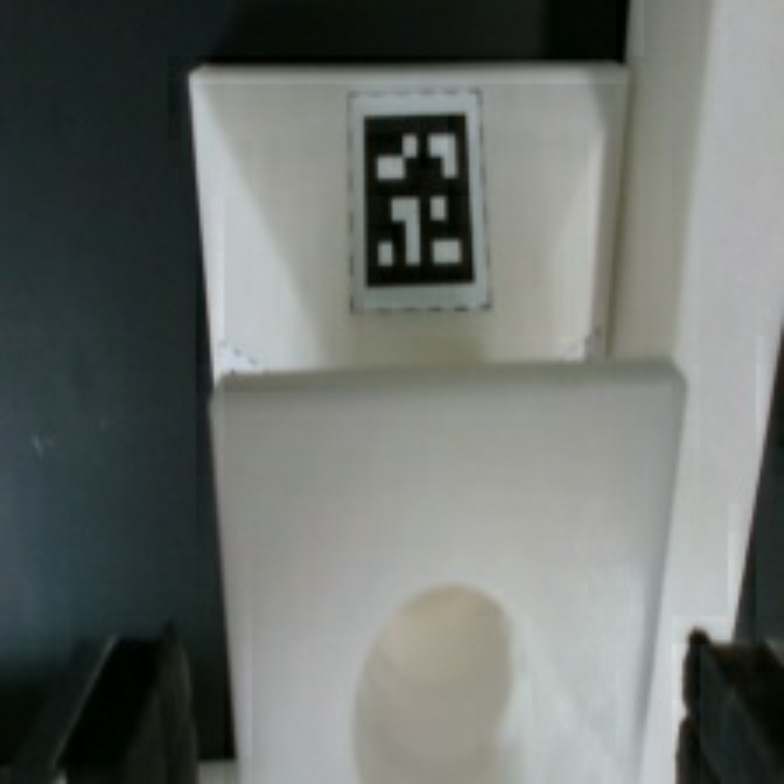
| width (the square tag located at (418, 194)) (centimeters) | 2.6 |
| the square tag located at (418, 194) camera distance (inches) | 4.3 |
